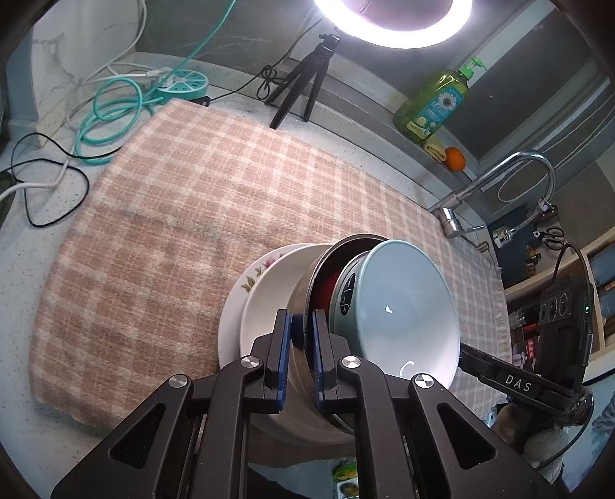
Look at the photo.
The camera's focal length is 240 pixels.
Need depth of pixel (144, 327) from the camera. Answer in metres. About 0.163 m.
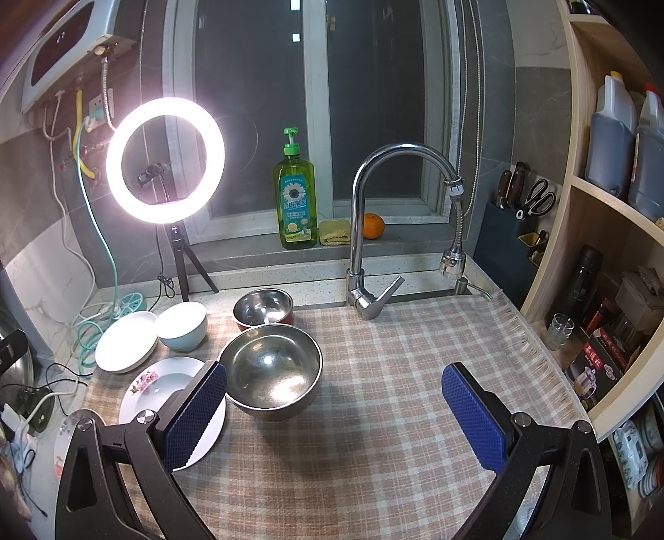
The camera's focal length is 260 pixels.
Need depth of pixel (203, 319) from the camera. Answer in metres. About 0.407 m.
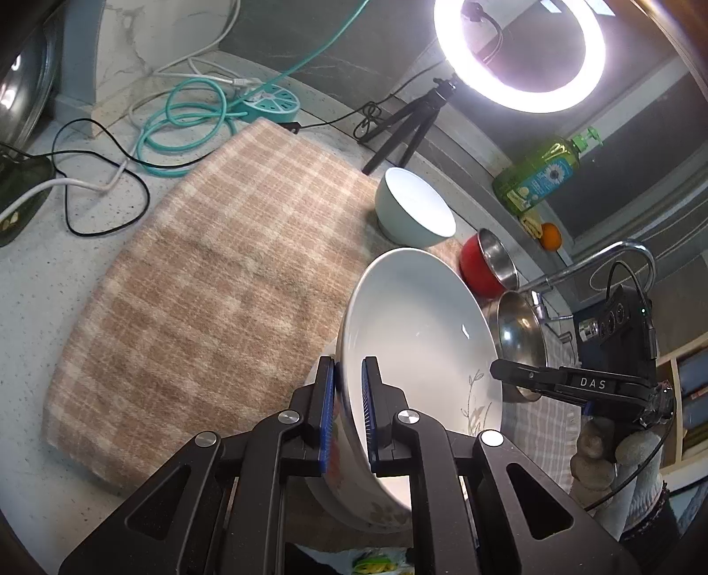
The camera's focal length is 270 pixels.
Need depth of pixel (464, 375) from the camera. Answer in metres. About 0.189 m.
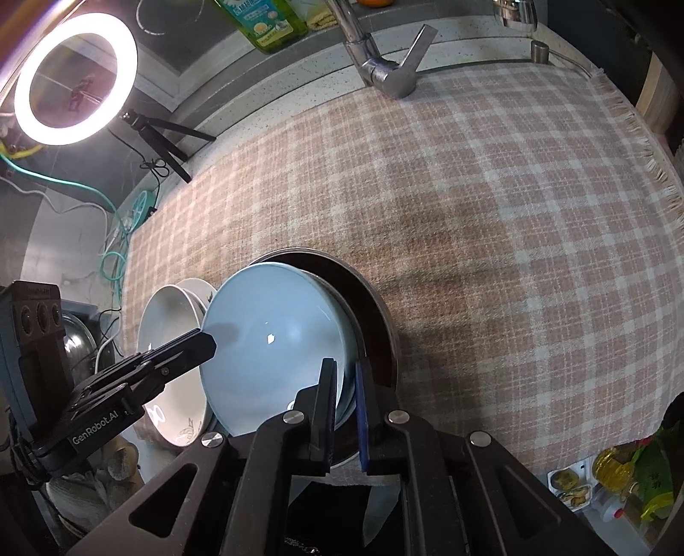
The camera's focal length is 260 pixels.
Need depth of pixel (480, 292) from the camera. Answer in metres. About 0.182 m.
